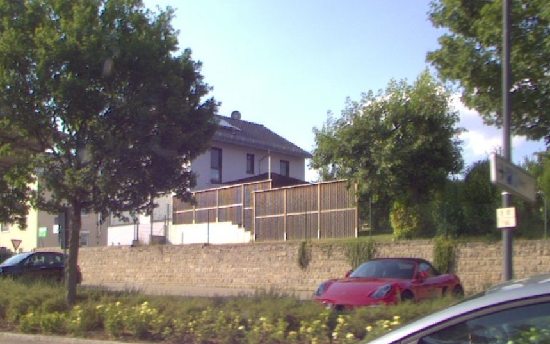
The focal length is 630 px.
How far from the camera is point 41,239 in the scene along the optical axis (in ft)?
180

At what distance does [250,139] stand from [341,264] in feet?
71.0

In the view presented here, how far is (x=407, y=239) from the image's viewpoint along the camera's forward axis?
24.9 metres

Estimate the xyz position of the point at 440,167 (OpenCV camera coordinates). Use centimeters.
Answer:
(640, -10, 2526)

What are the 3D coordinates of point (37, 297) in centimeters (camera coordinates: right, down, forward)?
(-549, 276, 1393)

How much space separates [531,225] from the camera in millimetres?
21872

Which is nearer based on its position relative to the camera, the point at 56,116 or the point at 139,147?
the point at 139,147

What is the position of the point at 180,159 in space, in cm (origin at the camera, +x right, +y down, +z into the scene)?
(-217, -26, 1436)

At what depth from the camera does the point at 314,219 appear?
2931cm

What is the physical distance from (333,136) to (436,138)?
12.8ft

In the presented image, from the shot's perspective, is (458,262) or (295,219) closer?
(458,262)

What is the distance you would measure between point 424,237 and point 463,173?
3.53m

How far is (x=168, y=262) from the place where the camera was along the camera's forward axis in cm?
3301

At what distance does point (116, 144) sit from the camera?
39.6 ft

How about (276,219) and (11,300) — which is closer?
(11,300)

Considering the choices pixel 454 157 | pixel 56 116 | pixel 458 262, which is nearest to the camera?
pixel 56 116

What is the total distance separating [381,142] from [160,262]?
51.2ft

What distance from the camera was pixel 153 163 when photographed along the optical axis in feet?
46.4

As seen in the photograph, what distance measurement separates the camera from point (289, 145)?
162ft

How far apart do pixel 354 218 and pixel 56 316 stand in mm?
17936

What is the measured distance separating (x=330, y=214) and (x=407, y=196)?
4074 millimetres

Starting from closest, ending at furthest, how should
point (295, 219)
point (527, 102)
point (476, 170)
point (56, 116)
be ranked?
point (527, 102), point (56, 116), point (476, 170), point (295, 219)

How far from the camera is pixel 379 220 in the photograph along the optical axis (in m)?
30.9
